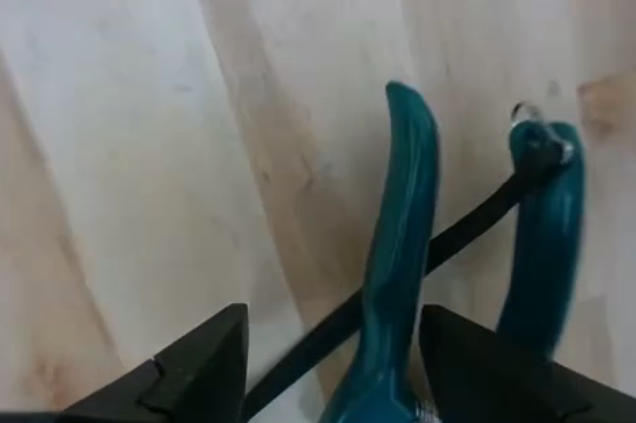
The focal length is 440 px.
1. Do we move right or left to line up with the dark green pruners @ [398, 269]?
Right.
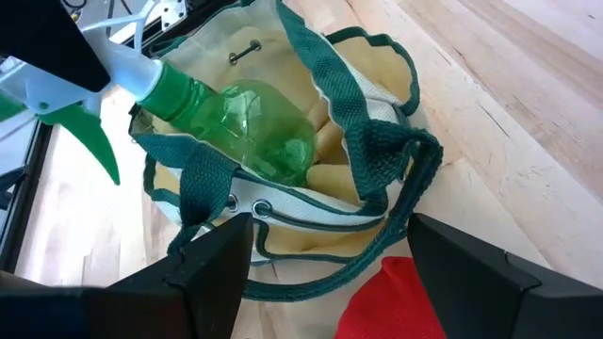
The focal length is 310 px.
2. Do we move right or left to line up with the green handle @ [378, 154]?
Right.
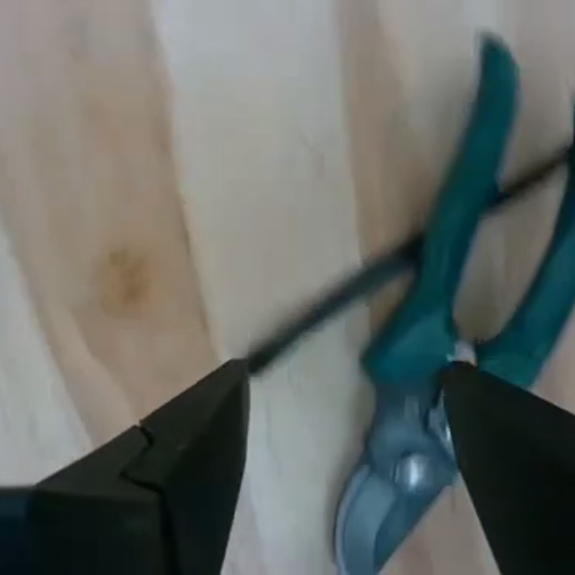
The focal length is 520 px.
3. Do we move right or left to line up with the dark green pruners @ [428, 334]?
Right.
